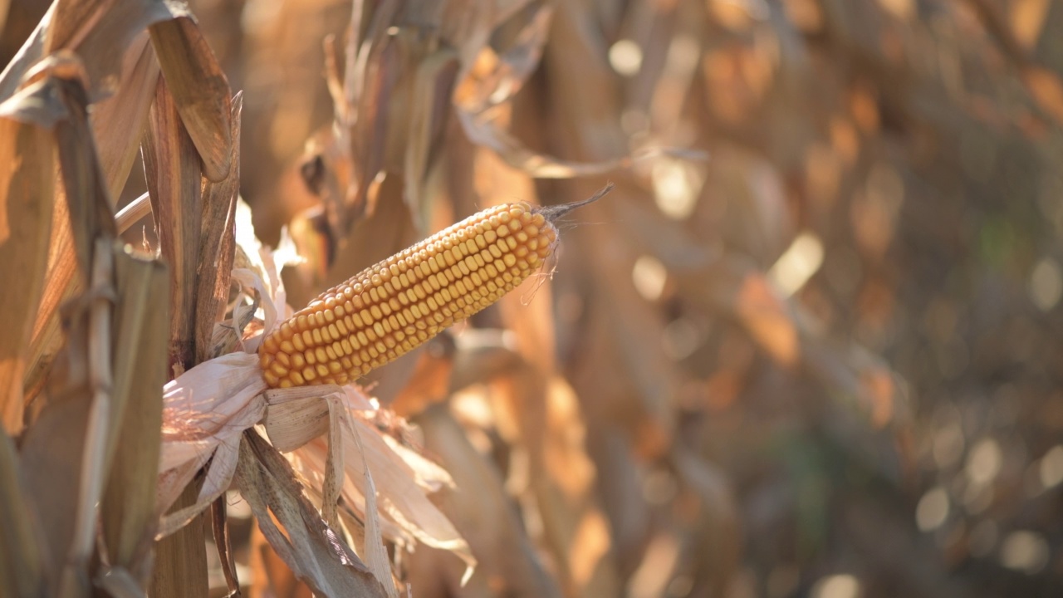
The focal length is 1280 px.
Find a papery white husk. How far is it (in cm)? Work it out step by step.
Location: (246, 405)
Edge pixels: (194, 367), (472, 559)
Size in pixels = √((472 − 194)² + (559 − 367)²) = 338 px
Real size ≈ 19.3 cm
Distance from the camera = focal length × real size ÷ size in pixels = 1280 × 19.3 ÷ 338 = 73.1 cm
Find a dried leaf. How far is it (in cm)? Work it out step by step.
Location: (135, 413)
Edge pixels: (129, 572), (141, 260)
Size in pixels = √((141 − 129)² + (572 − 260)²) = 312 px
Real size ≈ 14.9 cm
Distance from the camera = focal length × real size ÷ size in pixels = 1280 × 14.9 ÷ 312 = 61.1 cm
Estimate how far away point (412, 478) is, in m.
0.795
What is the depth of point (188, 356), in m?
0.718
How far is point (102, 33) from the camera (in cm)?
63.5
